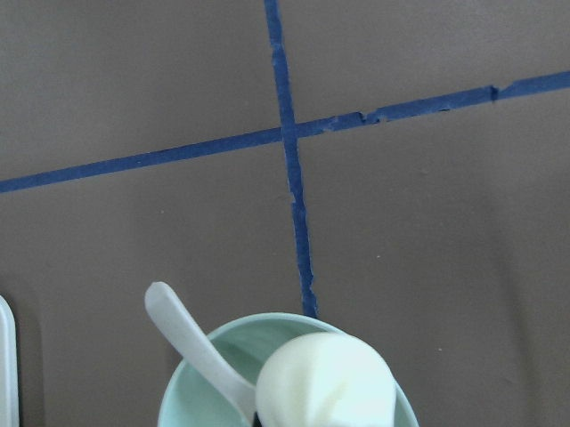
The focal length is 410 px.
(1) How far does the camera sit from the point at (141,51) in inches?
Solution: Depth: 12.2 inches.
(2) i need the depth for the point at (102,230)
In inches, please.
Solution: It's roughly 12.0 inches from the lens.
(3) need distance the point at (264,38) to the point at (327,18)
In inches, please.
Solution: It's about 1.8 inches.
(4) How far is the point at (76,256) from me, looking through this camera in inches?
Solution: Looks like 12.2 inches.
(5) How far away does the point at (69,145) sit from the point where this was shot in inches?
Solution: Around 12.6 inches.
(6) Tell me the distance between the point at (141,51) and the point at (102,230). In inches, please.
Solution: Around 5.5 inches, point to point.
